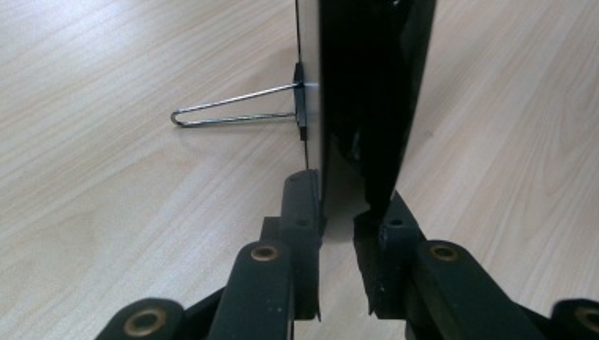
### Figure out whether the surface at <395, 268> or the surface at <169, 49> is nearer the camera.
the surface at <395, 268>

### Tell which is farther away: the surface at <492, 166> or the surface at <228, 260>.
the surface at <492, 166>

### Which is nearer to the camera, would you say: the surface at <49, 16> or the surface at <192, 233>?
the surface at <192, 233>

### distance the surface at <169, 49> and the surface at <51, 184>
10.9 cm

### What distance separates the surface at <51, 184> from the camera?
16.9 cm

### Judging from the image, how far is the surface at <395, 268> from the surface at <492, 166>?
17.6 cm

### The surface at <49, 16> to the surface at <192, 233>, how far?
17.6 cm

